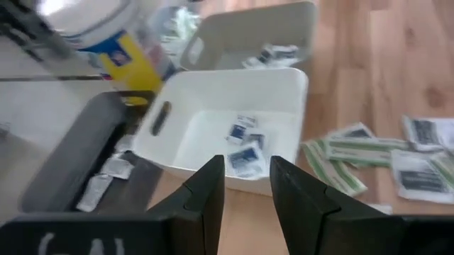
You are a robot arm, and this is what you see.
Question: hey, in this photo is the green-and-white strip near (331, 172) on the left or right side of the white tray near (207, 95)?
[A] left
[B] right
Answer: B

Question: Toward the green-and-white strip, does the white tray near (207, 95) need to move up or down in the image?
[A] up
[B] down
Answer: B

